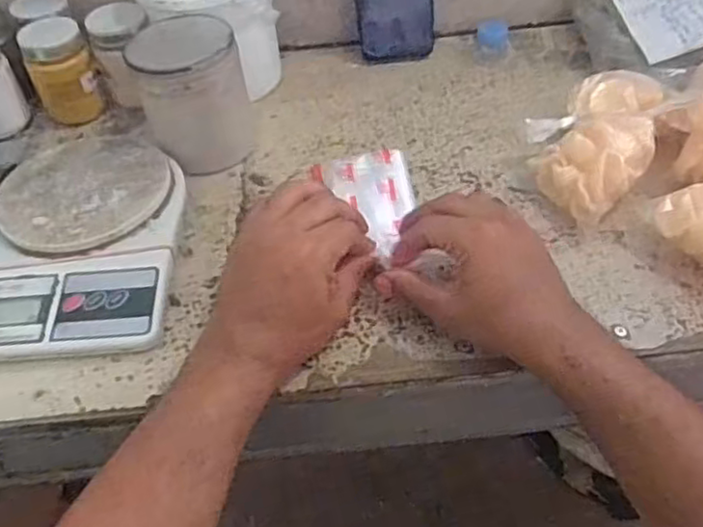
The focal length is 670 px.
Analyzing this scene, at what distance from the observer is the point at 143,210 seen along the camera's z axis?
0.51 m

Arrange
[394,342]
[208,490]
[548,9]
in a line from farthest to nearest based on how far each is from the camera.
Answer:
1. [548,9]
2. [394,342]
3. [208,490]

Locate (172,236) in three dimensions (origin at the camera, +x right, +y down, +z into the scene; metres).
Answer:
(-0.137, -0.021, 0.510)

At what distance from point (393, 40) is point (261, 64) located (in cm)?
13.5

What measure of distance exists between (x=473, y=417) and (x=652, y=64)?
0.35 metres

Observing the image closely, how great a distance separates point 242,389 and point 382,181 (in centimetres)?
21.8

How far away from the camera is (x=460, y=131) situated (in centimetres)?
59.6

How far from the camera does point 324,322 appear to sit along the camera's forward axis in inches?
15.99

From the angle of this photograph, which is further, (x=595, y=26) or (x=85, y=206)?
(x=595, y=26)

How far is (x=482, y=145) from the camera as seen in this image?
0.58m

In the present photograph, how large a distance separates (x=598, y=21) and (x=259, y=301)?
0.45 m

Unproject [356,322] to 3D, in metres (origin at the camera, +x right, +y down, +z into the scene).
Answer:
(0.003, 0.040, 0.458)

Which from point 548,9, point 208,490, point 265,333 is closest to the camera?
point 208,490

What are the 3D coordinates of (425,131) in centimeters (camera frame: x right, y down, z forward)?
(6.7, -11.9, 60.0)

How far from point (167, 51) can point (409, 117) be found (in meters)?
0.22

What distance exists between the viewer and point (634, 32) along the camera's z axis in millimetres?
612

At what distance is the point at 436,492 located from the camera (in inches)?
30.67

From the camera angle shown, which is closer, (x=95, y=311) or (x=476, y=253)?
(x=476, y=253)

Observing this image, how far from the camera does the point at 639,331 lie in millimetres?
437

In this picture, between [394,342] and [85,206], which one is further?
[85,206]

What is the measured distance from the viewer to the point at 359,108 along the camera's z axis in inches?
24.83

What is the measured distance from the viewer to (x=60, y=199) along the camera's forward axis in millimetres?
512

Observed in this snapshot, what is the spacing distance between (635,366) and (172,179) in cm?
36.6
